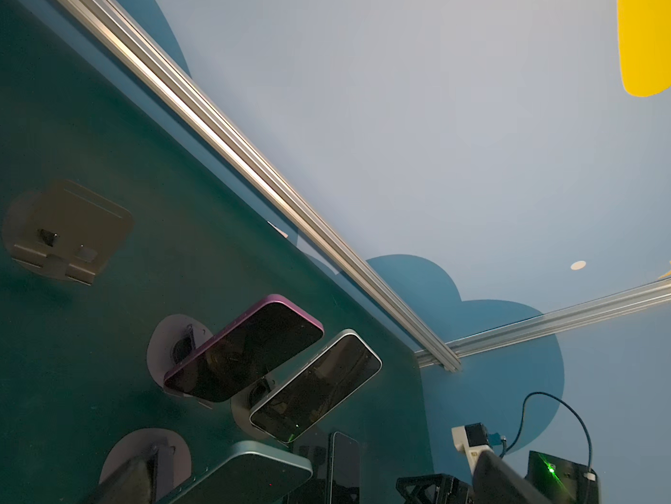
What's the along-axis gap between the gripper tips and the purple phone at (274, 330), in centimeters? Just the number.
16.0
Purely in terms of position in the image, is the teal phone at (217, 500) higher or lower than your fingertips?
lower
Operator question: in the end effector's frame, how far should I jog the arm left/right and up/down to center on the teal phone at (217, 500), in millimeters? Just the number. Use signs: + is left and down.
(57, 116)
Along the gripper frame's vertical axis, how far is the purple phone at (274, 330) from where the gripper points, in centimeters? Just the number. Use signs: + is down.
6.3
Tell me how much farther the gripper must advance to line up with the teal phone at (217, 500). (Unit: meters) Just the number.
0.064
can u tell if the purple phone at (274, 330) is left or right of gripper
left
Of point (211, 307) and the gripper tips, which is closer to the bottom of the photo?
the gripper tips
